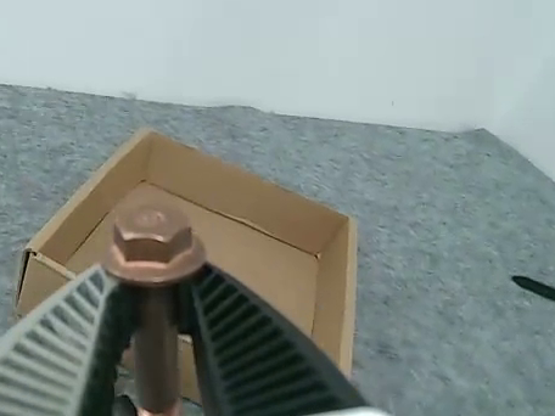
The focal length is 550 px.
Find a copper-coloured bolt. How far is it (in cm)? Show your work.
Location: (155, 251)
Endpoints: (111, 245), (201, 245)
Apparent size = 201 - 111 = 90 px
Real size ≈ 1.9 cm
Depth = focal length * real size / apparent size = 550 * 1.9 / 90 = 11.6 cm
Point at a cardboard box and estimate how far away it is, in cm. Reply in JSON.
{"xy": [290, 247], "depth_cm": 38.4}
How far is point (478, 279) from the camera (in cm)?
43.1
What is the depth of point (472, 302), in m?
0.402
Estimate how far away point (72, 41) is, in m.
0.450
